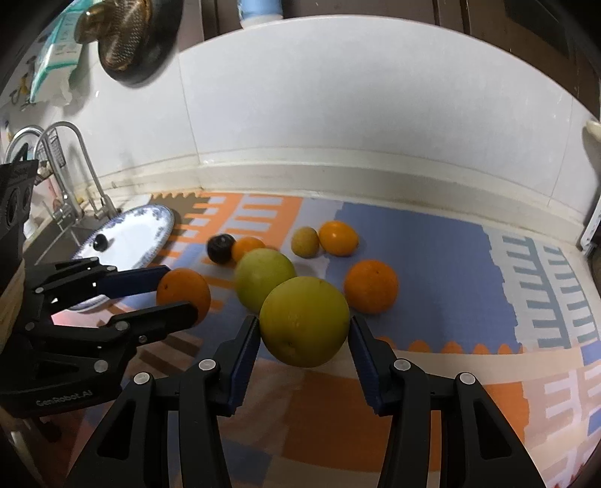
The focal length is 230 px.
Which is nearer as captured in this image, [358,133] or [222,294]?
[222,294]

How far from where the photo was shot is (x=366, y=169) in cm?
27.3

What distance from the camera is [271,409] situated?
122mm

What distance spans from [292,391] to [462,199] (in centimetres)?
30.3

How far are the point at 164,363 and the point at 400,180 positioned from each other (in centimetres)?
32.1

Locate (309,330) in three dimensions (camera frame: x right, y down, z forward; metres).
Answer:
(0.002, 0.032, 0.099)

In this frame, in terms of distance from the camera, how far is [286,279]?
159 mm

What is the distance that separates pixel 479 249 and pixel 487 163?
125mm

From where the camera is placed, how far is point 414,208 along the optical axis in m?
0.27

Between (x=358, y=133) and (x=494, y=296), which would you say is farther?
(x=358, y=133)

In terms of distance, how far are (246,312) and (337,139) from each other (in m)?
0.23

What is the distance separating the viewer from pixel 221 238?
0.697 ft

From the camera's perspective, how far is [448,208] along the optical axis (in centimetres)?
26.9

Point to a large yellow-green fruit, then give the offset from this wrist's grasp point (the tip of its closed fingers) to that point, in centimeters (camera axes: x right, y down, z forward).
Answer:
(303, 332), offset (-0.1, -0.4, -3.0)

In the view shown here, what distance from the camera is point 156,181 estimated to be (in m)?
0.37

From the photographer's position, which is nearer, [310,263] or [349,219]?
[310,263]

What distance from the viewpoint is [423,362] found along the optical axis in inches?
5.33

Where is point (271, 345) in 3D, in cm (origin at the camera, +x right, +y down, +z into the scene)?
(-1.6, 4.3, 10.8)
